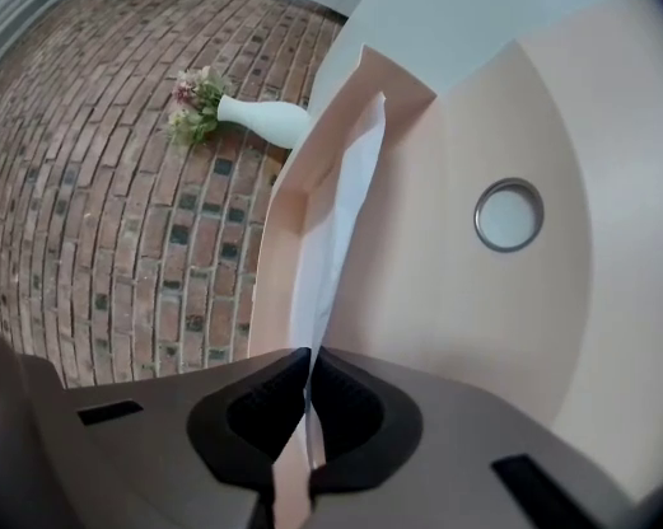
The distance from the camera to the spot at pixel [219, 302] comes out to 15.8 in.
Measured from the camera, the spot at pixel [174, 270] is 13.9 in away.
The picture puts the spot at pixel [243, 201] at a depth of 16.6 in.
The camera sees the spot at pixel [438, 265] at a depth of 3.7 in.
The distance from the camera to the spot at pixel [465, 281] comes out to 3.2 in.
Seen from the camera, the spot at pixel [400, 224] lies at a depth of 4.7 in.
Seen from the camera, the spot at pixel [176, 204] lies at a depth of 13.7 in.
